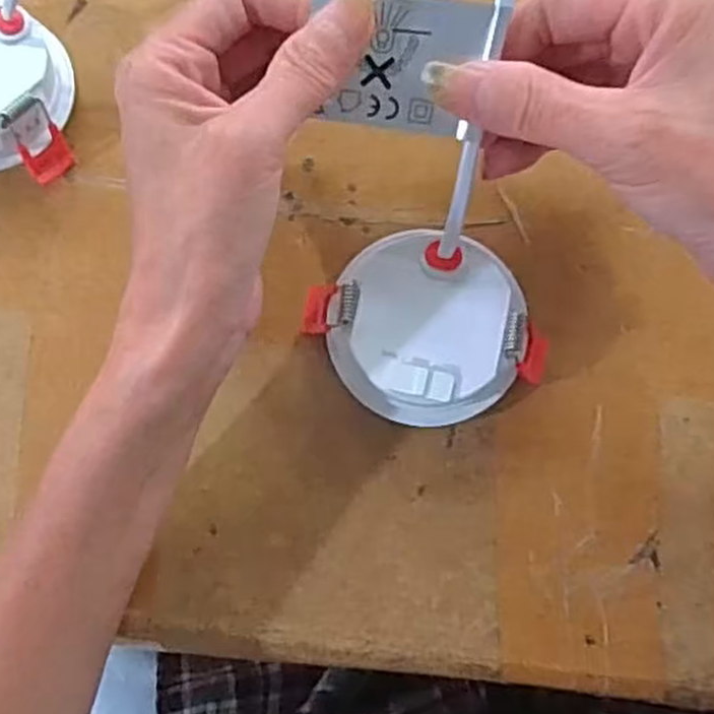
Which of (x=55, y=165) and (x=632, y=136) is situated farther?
(x=55, y=165)

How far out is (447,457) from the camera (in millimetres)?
307

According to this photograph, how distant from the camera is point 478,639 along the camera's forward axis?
0.305 m

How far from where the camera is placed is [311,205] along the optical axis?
31.3 centimetres

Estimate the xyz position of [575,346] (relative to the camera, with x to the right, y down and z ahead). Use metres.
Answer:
(0.081, -0.004, 0.310)

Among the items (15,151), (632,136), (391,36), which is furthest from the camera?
(15,151)

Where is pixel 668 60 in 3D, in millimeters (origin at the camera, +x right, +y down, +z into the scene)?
(83, -80, 223)

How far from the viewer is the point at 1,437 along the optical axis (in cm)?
31.2

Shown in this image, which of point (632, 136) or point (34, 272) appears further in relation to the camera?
point (34, 272)

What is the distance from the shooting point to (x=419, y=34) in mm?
240

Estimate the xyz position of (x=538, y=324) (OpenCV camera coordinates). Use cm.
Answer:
(6.7, -1.3, 30.9)

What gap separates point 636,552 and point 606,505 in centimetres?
1.9

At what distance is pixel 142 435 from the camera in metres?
0.241

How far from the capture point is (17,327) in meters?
0.314

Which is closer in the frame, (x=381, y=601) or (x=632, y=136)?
(x=632, y=136)

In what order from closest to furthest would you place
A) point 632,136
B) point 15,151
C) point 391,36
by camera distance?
1. point 632,136
2. point 391,36
3. point 15,151

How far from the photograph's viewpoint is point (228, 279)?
0.228m

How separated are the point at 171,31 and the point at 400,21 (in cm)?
6.9

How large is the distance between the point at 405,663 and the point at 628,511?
0.327 ft

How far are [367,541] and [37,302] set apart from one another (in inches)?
6.43

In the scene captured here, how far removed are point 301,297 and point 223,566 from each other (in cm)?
10.9

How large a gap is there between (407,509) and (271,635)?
71 mm

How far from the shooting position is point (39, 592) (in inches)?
9.65
